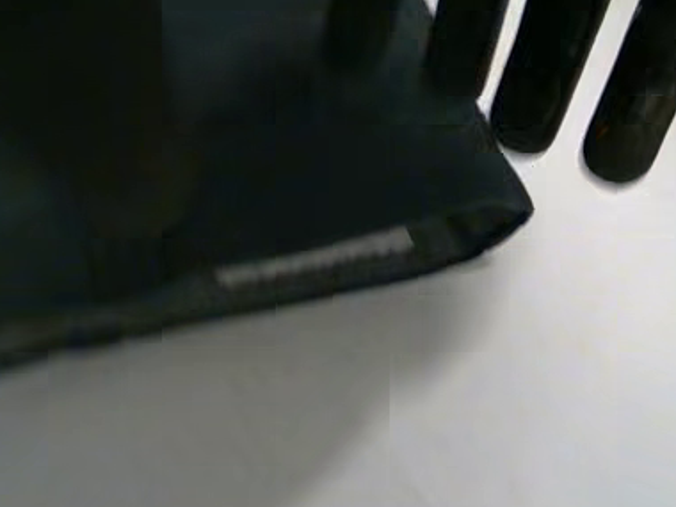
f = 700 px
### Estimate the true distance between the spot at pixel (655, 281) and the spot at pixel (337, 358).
164 millimeters

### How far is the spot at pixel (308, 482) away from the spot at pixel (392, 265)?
71 millimeters

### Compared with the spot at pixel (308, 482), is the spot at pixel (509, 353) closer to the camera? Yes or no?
No

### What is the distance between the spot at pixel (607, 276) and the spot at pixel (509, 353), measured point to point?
74 millimeters

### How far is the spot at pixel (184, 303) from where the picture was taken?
178 millimeters

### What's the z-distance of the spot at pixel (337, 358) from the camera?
195 millimeters

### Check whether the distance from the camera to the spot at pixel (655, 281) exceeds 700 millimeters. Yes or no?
No

